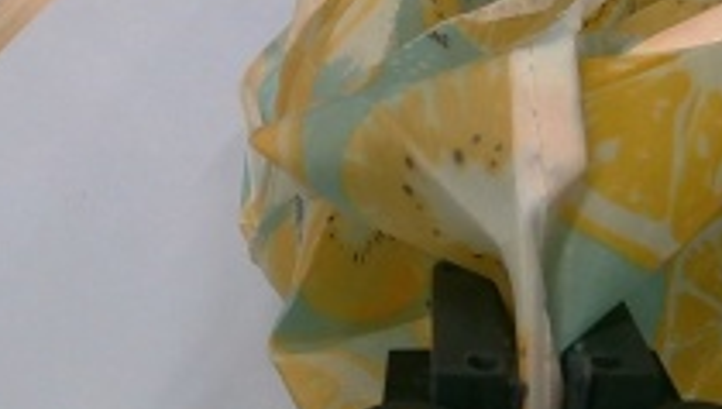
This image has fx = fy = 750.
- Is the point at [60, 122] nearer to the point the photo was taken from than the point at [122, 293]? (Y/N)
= N
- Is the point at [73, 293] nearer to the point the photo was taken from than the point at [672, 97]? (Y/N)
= N
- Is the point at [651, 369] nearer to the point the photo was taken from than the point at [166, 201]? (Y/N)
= Y
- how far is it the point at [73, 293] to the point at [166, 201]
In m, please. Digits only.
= 0.049
